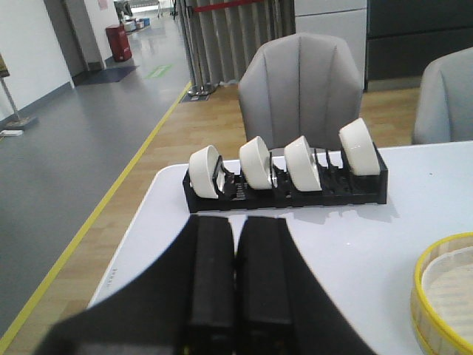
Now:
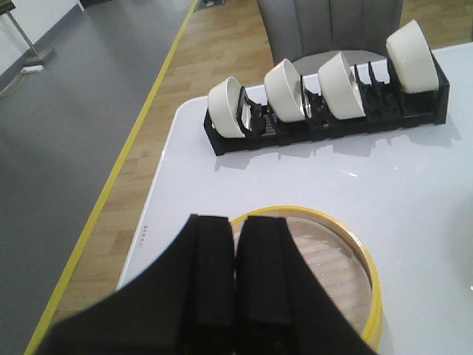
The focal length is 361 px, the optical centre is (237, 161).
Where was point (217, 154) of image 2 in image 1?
[191, 212]
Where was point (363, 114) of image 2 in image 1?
[320, 188]
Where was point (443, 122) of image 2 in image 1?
[385, 202]
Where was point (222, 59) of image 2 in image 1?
[200, 145]
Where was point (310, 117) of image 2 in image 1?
[275, 186]
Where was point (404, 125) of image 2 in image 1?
[353, 201]
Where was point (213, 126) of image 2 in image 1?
[190, 184]
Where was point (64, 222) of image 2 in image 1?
[11, 287]
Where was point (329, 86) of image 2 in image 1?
[293, 162]
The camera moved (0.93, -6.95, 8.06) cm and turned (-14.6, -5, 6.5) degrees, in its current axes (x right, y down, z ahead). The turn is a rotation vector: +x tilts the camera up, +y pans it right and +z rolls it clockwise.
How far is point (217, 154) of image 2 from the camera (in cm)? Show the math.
Match in image 1: (191, 212)
Lens distortion: small
Corrected for the turn = (191, 212) rotated by (14.6, 5, -6.5) degrees = (224, 123)
Disparity in y = 123 - 154 = -31 px
Pixels from centre = 123 - 161 = -38 px
Depth = (focal length * move down - pixels from centre * move ahead) / disparity = (361 * (-6.95) - (-38) * 8.06) / (-31) = (-2508.95 - (-306.28)) / (-31) = -2202.67 / (-31) = 71.1 cm
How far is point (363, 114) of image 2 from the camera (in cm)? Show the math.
Match in image 1: (320, 188)
Lens distortion: small
Corrected for the turn = (320, 188) rotated by (14.6, 5, -6.5) degrees = (353, 83)
Disparity in y = 83 - 114 = -31 px
Pixels from centre = 83 - 161 = -78 px
Depth = (focal length * move down - pixels from centre * move ahead) / disparity = (361 * (-6.95) - (-78) * 8.06) / (-31) = (-2508.95 - (-628.68)) / (-31) = -1880.27 / (-31) = 60.7 cm
